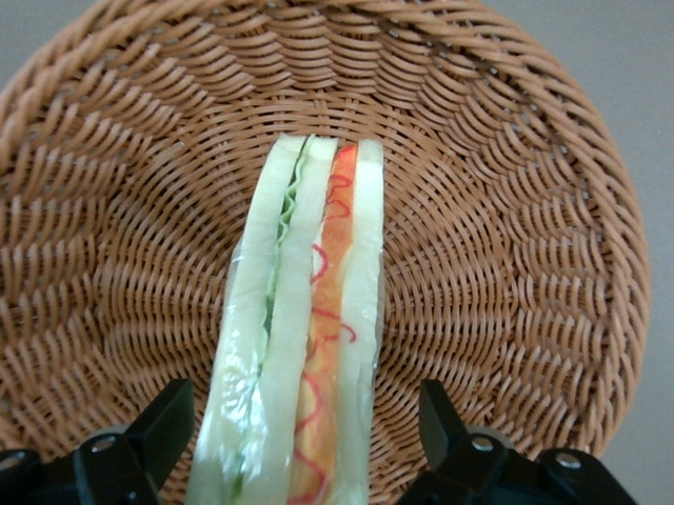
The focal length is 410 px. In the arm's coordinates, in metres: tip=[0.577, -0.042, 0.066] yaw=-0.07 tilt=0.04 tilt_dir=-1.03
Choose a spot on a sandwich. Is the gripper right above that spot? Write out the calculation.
Sandwich: pixel (305, 348)
Spot straight below the gripper: (309, 388)
Offset right in the image ≈ 0.001 m
Offset up in the image ≈ 0.031 m
Image right, in the arm's axes = (cos(yaw), sin(yaw)) = (cos(-0.07), sin(-0.07)) = (0.998, -0.070)
Image up, in the arm's axes = (-sin(yaw), cos(yaw)) = (0.070, 0.998)
Move = offset right × image right + offset up × image up = 0.001 × (0.998, -0.070) + 0.031 × (0.070, 0.998) = (0.003, 0.031) m
Target = tip + move = (0.577, -0.042) + (0.003, 0.031) = (0.580, -0.011) m
Length of the move = √(0.003² + 0.031²) = 0.031 m
Lined up (within 0.02 m)? 0.031 ≥ 0.02, so no
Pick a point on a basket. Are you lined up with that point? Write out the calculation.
Basket: pixel (507, 230)
Spot straight below the gripper: (309, 388)
Offset right in the image ≈ 0.098 m
Offset up in the image ≈ 0.054 m
Image right, in the arm's axes = (cos(yaw), sin(yaw)) = (cos(-0.07), sin(-0.07)) = (0.998, -0.070)
Image up, in the arm's axes = (-sin(yaw), cos(yaw)) = (0.070, 0.998)
Move = offset right × image right + offset up × image up = 0.098 × (0.998, -0.070) + 0.054 × (0.070, 0.998) = (0.102, 0.047) m
Target = tip + move = (0.577, -0.042) + (0.102, 0.047) = (0.679, 0.005) m
Length of the move = √(0.102² + 0.047²) = 0.112 m
Lined up (within 0.02 m)? 0.112 ≥ 0.02, so no
